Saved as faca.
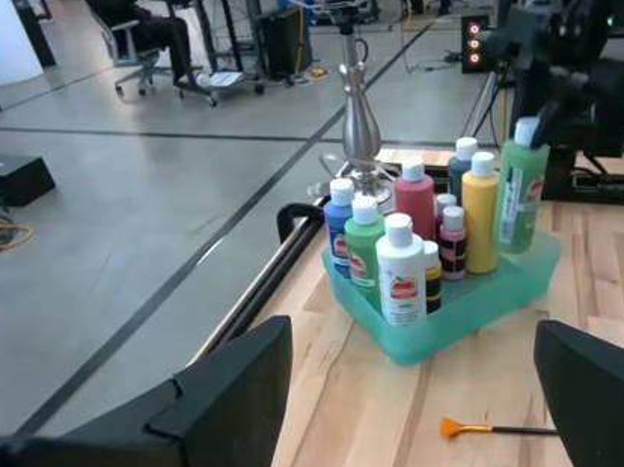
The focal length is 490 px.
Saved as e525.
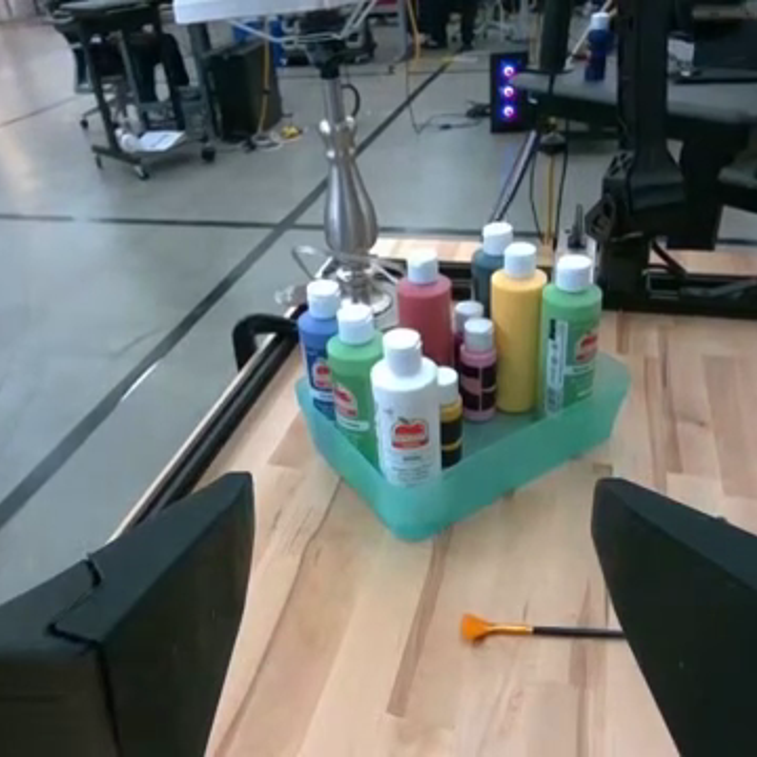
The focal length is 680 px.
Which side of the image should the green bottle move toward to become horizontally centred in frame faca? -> Left
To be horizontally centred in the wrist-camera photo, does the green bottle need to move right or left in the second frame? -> Left
